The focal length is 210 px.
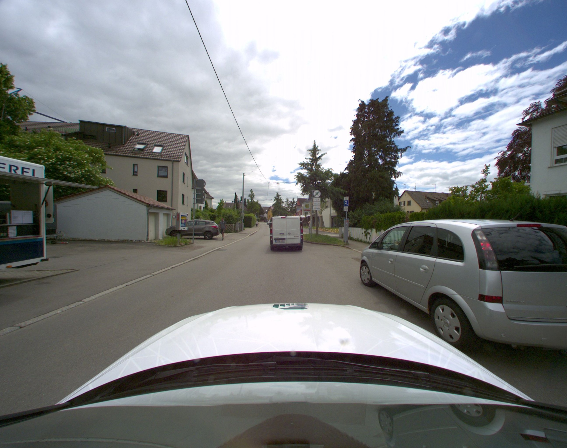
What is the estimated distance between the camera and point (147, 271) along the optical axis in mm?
6596

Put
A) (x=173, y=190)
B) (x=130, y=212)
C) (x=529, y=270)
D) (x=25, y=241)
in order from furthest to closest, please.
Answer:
(x=173, y=190) > (x=130, y=212) > (x=25, y=241) > (x=529, y=270)

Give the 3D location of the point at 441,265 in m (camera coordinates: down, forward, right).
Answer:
(0.55, 2.79, 2.03)

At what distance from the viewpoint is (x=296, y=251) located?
11699 millimetres

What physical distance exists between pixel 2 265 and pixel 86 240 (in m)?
9.88

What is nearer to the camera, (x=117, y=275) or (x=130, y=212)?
(x=117, y=275)

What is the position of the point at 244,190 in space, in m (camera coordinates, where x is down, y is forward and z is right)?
(-4.77, 31.60, -6.46)

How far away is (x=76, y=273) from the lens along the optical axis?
589 cm

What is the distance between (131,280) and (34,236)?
243cm

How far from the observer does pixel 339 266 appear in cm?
746

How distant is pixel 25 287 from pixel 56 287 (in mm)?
543

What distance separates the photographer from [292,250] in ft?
39.3

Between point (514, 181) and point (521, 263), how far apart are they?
8.50 metres

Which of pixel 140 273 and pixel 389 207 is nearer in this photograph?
pixel 140 273

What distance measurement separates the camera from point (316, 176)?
57.5 feet

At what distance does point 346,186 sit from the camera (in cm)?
2172

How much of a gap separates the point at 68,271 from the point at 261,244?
10705 mm

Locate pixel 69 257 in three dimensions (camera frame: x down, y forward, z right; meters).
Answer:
(1.36, 8.44, -8.68)

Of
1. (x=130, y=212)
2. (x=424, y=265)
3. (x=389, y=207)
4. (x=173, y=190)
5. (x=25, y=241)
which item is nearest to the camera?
(x=424, y=265)

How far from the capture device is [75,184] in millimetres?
4804

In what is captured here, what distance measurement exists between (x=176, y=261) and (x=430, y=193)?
221 ft

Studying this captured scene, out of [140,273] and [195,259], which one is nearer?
[140,273]

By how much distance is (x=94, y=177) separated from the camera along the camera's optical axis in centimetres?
1462
